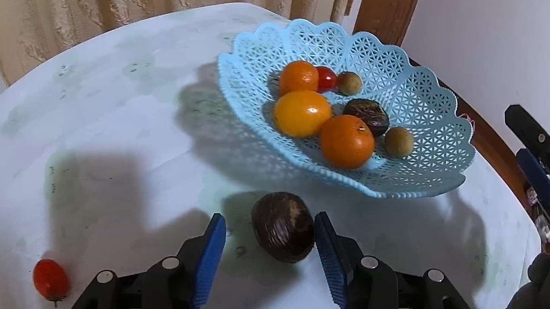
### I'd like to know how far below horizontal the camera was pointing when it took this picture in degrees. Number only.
52

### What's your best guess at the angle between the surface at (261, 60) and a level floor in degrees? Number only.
49

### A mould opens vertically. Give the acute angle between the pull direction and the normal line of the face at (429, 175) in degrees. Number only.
49

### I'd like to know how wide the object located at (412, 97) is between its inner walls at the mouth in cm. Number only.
20.3

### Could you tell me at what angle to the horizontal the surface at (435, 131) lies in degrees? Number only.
49

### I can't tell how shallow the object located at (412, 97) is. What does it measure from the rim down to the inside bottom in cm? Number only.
5.1

